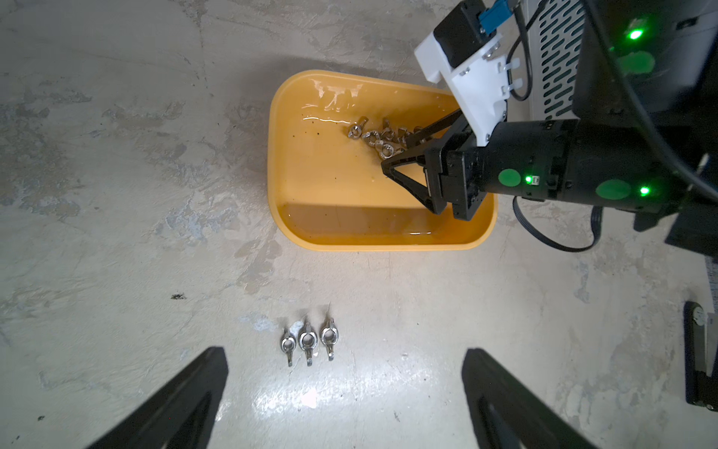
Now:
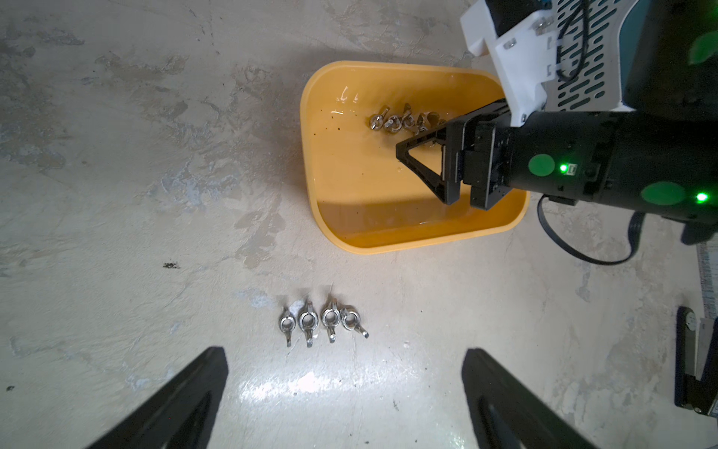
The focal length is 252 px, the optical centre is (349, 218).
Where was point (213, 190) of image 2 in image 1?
[214, 223]
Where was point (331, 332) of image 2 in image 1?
[330, 350]
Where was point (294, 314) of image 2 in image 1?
[294, 335]
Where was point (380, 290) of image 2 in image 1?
[376, 306]
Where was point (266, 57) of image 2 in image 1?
[257, 94]
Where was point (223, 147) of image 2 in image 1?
[221, 182]
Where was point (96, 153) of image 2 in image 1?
[107, 199]
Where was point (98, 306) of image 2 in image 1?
[114, 338]
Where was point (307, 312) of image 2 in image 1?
[307, 332]
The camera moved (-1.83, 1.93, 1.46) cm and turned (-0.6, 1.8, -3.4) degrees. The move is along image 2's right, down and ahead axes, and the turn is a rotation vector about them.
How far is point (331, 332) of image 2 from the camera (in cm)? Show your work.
Same point in image 1: (330, 350)
Lens distortion: small, but non-square pixels can throw off triangulation
Estimated depth ≈ 25.0 cm
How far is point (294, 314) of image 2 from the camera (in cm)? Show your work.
Same point in image 1: (294, 335)
Lens distortion: small, but non-square pixels can throw off triangulation
Estimated depth ≈ 25.4 cm
